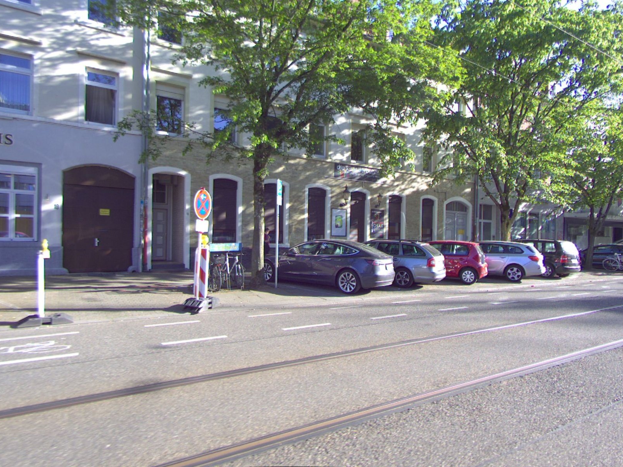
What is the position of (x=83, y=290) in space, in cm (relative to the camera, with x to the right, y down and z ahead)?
(-517, 124, 845)

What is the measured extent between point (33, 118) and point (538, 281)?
1791 centimetres

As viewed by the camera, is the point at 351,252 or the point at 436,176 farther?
the point at 436,176

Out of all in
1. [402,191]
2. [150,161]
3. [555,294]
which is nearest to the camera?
[555,294]

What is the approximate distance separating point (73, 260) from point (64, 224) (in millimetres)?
1166

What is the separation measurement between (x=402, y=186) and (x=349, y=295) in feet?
39.5

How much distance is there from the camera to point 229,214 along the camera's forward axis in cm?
1536

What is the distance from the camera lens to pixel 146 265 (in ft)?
43.1

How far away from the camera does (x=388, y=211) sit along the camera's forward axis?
20.3 metres

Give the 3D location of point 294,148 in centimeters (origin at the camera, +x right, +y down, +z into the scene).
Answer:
(-74, -356, 1682)

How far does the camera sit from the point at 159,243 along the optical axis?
1593cm

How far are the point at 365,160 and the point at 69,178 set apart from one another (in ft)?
41.7

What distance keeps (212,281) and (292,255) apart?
267 cm

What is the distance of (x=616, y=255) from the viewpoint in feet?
69.9

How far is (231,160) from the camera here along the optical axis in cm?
1517

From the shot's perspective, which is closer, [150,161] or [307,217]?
[150,161]

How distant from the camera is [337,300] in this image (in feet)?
28.8

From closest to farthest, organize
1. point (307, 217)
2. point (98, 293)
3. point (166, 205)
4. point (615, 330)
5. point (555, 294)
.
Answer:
point (615, 330) < point (98, 293) < point (555, 294) < point (166, 205) < point (307, 217)

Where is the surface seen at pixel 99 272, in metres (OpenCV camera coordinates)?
(-6.41, 1.14, 11.30)

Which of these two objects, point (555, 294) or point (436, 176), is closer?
point (555, 294)

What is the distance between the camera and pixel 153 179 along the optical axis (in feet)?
51.8

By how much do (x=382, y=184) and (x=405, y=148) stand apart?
760cm

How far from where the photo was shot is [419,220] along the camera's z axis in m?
21.4
